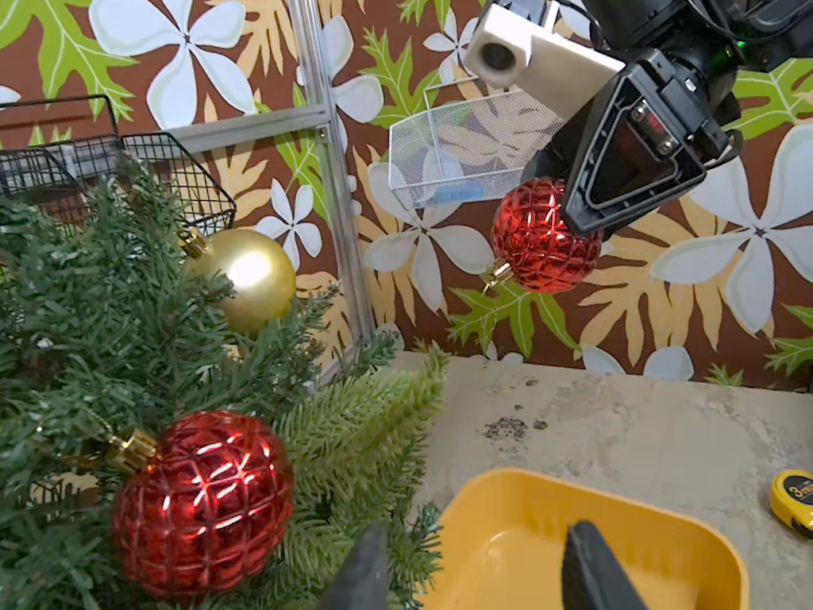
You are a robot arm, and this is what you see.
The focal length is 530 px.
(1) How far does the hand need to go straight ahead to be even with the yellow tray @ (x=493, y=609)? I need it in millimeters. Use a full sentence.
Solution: Counting only the direction the gripper points, the yellow tray @ (x=493, y=609) is ahead of the jaw tips by 216 millimeters.
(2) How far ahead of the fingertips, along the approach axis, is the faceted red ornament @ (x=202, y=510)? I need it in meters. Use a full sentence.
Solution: The approach depth from the fingertips to the faceted red ornament @ (x=202, y=510) is about 0.049 meters.
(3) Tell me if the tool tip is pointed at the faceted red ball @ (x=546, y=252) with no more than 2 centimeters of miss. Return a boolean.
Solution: false
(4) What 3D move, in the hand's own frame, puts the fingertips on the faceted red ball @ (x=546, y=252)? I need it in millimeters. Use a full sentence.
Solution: Shift 33 millimeters to the right, 25 millimeters down and 160 millimeters forward.
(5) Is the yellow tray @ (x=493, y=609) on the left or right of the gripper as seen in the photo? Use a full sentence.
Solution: To grasp the yellow tray @ (x=493, y=609), the jaws have to slide right.
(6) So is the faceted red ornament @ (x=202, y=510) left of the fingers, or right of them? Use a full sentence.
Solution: To bring the tool in line with the faceted red ornament @ (x=202, y=510), nudge it left.
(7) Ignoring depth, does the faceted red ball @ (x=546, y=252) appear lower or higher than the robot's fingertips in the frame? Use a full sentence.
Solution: The faceted red ball @ (x=546, y=252) is higher in the frame.
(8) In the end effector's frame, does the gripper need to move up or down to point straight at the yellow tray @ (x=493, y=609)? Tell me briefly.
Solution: Shift down.
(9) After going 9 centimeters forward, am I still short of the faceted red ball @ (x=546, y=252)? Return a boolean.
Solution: true
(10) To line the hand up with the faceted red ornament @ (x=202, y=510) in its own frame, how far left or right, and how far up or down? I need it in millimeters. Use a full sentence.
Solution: It's 83 millimeters to the left and 50 millimeters down in the gripper's frame.
